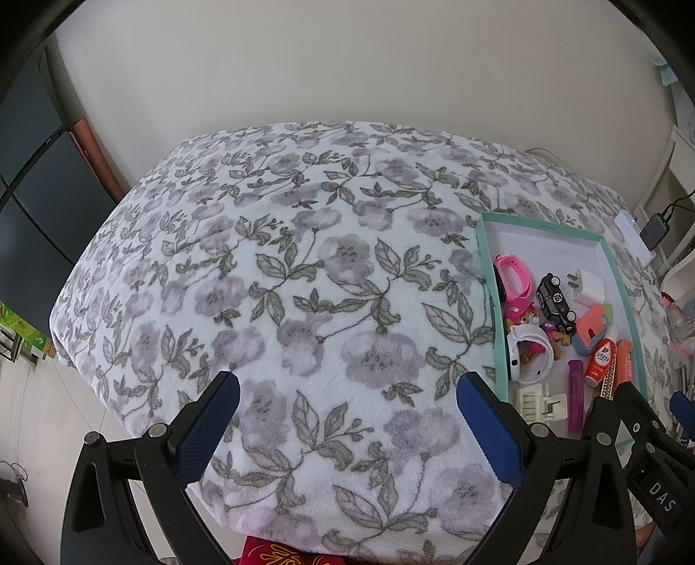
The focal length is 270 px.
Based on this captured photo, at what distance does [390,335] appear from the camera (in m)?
0.267

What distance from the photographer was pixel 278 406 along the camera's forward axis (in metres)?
0.241

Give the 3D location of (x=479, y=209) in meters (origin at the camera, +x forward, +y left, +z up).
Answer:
(0.343, -0.196, 0.131)

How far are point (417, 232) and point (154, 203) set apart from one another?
0.572 meters

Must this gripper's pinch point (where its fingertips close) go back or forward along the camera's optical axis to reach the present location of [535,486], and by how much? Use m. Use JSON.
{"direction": "back", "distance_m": 0.091}

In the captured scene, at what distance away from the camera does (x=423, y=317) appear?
27.3 centimetres

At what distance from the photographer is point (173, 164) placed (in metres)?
0.570

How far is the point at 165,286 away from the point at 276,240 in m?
0.189

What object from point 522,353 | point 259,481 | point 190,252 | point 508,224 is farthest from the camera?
point 190,252

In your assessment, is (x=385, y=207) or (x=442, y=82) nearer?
(x=385, y=207)

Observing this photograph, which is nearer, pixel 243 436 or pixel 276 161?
pixel 243 436

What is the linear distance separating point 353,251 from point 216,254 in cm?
19.8

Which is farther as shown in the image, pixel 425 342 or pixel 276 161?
pixel 276 161

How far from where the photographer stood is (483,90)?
37.3 centimetres

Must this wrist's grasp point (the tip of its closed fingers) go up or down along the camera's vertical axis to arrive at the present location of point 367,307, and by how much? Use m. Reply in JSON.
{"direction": "up", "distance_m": 0.025}

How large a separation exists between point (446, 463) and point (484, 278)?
0.210m

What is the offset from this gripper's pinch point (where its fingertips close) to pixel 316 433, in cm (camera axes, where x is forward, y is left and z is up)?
(9.5, 2.8, -9.0)

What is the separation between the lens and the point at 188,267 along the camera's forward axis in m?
0.348

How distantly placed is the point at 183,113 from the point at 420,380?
1.014 meters

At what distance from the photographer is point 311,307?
0.961 feet

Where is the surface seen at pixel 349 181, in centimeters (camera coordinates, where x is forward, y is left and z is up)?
(39.3, -0.4, 18.6)

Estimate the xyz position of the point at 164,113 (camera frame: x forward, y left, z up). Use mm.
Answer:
(616, 655, 669)

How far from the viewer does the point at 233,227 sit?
0.375 m

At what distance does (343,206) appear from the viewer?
14.55 inches

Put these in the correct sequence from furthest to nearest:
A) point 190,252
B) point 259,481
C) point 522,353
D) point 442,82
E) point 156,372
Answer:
point 442,82 → point 190,252 → point 156,372 → point 522,353 → point 259,481

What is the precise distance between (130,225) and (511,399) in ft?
2.468

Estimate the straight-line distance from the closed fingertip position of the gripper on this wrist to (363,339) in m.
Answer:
0.140
